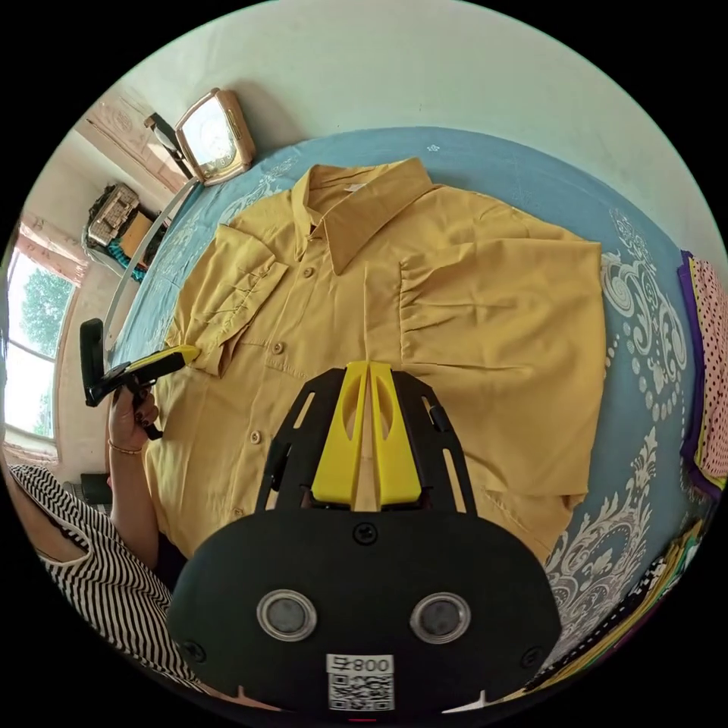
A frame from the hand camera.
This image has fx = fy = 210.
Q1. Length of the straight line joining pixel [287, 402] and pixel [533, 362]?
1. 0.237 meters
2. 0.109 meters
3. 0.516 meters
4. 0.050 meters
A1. 1.

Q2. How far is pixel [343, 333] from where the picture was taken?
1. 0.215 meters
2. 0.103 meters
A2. 1.

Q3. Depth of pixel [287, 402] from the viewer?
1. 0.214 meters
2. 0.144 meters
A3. 1.

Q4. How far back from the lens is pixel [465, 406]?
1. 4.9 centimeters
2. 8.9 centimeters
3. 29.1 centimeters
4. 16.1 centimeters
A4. 4.

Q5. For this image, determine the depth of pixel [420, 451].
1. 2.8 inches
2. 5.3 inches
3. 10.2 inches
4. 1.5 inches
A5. 1.

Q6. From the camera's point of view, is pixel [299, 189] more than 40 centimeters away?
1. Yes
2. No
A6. 2.

